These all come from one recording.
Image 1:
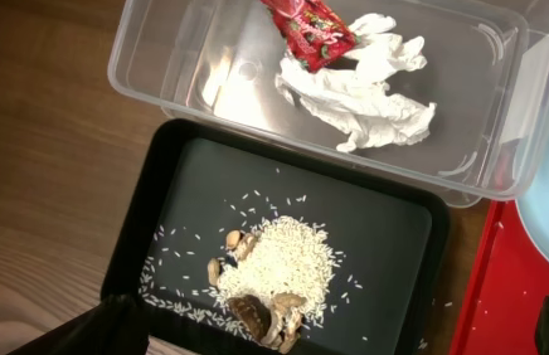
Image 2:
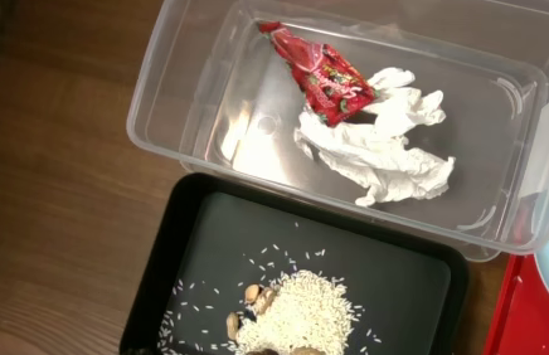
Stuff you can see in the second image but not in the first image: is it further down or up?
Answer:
Up
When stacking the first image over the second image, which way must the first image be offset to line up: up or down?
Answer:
Down
